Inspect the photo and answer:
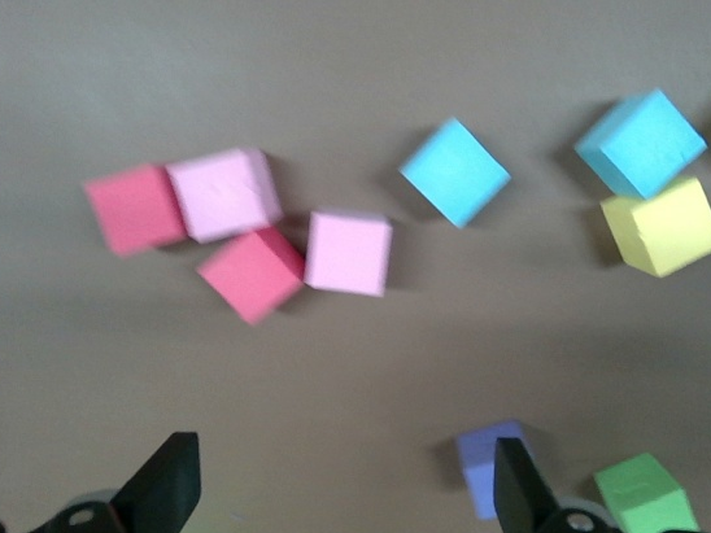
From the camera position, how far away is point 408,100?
44.2 centimetres

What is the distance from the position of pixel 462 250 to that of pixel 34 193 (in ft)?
1.316

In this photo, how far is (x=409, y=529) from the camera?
0.536 metres

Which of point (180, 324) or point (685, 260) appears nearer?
point (685, 260)

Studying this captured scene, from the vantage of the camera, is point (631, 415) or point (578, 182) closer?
point (578, 182)

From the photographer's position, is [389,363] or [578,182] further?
[389,363]

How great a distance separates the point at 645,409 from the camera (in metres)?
0.493

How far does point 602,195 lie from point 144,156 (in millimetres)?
419

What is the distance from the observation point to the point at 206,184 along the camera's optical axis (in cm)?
40.8

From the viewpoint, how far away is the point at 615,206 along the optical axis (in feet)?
1.398

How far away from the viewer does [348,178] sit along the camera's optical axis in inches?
18.07

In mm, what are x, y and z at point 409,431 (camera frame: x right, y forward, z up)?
(55, 510, -169)

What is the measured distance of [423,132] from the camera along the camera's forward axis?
44.7 centimetres

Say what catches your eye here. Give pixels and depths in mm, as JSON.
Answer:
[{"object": "purple block", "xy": [482, 459], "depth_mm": 456}]

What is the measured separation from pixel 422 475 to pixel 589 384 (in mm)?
195

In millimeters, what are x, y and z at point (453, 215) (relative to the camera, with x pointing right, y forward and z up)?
(79, 403, 41)

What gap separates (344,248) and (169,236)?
14.4 centimetres

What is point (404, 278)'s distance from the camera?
1.562ft
